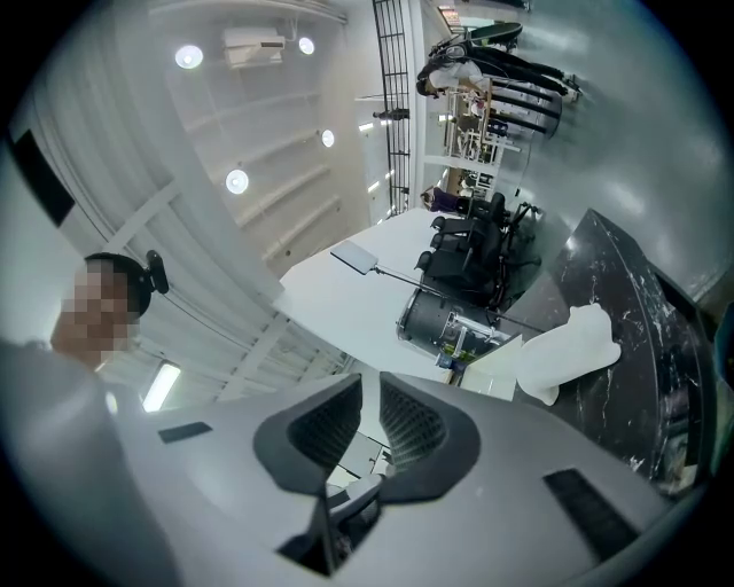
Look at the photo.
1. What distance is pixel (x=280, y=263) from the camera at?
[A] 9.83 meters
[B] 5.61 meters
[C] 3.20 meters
[B] 5.61 meters
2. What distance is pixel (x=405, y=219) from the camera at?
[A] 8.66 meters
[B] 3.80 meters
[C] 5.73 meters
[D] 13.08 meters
[B] 3.80 meters
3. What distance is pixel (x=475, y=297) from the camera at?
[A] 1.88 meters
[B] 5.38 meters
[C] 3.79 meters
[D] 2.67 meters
[A] 1.88 meters
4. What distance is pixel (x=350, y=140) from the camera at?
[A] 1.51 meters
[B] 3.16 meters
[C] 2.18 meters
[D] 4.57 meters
[D] 4.57 meters
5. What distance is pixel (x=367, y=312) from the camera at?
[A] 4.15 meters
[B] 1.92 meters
[B] 1.92 meters
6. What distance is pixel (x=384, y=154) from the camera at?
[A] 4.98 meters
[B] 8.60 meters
[A] 4.98 meters
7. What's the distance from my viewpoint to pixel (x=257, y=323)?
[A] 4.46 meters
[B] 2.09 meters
[B] 2.09 meters
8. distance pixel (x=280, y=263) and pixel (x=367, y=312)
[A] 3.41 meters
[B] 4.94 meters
[B] 4.94 meters
